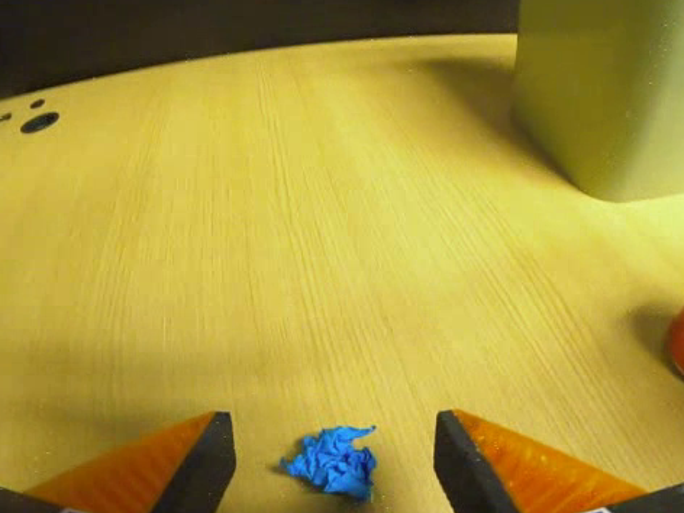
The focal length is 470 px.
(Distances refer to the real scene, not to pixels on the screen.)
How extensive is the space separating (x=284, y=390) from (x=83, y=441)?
0.11 m

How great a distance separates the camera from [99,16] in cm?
44.2

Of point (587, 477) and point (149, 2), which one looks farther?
point (149, 2)

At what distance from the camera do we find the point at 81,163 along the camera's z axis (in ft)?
1.27

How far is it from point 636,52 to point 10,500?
0.38 m

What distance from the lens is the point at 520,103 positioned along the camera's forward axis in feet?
1.31

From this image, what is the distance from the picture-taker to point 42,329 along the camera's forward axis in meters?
0.25

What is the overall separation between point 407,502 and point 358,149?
0.31 m

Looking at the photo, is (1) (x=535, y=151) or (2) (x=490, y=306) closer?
(2) (x=490, y=306)

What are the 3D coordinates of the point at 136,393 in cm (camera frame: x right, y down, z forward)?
(-10.8, 8.6, 22.2)

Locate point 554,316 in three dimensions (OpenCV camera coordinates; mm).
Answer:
(125, 42, 252)

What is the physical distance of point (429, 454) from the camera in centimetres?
19.8

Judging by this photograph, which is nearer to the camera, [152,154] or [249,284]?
[249,284]

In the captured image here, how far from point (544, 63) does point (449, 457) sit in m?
0.36

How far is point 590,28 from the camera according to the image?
0.866ft

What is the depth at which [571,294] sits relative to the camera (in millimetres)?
262

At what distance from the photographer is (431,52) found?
552 mm

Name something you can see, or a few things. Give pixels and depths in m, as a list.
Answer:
- bin [642, 41]: 0.225 m
- table [209, 231]: 0.315 m
- blue crumpled paper [331, 460]: 0.192 m
